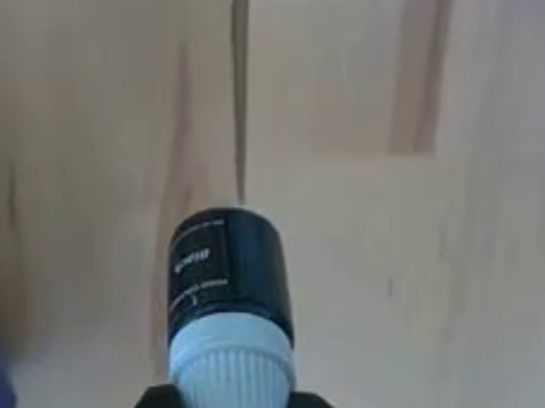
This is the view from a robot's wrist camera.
**Question:** Hey, which is nearer the camera, the point at (x=421, y=320) or the point at (x=75, y=58)?
**Answer:** The point at (x=75, y=58)

**Question:** How far is the point at (x=421, y=320) away from the point at (x=352, y=239)?
**Answer:** 0.033m

**Question:** Tell me the distance from the viewpoint to the point at (x=173, y=220).
**Answer:** 0.207m

**Question:** Find the depth of the point at (x=49, y=289).
**Answer:** 0.209m

**Question:** does the camera sit more than 0.1m from the point at (x=412, y=230)
**Answer:** Yes

**Question:** how far the point at (x=49, y=289) from the point at (x=156, y=75)
**Answer:** 0.066m

**Question:** What is the depth value of the point at (x=156, y=75)?
**Answer:** 0.194m

